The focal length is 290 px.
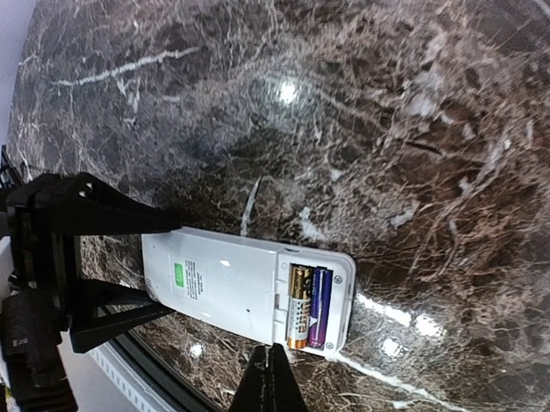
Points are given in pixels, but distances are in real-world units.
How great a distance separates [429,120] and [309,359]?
0.140 m

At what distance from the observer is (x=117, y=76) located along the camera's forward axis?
21.2 centimetres

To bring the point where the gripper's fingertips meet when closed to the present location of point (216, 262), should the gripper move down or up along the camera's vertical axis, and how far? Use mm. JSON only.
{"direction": "up", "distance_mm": 22}

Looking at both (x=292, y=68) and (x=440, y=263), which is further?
(x=292, y=68)

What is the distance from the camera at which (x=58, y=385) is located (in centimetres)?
7.1

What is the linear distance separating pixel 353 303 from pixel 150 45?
0.222 m

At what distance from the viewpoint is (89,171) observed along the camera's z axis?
0.246 m

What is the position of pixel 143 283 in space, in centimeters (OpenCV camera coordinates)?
(-10.1, 6.3, 22.0)

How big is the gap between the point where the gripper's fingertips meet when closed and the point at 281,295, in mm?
49

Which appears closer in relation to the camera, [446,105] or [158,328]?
[446,105]

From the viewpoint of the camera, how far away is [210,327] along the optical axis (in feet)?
0.616

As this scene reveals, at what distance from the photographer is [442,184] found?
112 mm

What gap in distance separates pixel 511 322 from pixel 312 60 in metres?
0.162

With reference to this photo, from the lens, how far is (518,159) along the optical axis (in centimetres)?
9.3

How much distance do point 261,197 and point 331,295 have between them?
0.063m

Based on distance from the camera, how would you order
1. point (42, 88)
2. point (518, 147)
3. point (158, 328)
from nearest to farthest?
1. point (518, 147)
2. point (158, 328)
3. point (42, 88)

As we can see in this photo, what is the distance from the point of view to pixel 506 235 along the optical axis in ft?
0.325

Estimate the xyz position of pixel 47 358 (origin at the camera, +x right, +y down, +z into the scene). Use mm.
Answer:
(-74, 51, 71)

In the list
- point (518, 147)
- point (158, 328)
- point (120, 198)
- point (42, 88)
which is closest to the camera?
point (518, 147)

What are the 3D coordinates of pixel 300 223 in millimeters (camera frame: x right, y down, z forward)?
(17, 9, 148)

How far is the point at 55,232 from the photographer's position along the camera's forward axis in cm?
12.4

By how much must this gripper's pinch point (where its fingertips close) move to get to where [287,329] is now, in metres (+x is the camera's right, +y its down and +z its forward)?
(0.010, 0.010, 0.047)

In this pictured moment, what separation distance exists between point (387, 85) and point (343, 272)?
8.7cm

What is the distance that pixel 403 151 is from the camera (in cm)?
11.9

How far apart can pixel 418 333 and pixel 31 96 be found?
551 millimetres

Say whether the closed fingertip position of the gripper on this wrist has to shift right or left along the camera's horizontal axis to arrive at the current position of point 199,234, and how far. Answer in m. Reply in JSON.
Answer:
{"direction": "left", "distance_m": 0.038}

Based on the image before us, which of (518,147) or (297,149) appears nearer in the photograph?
(518,147)
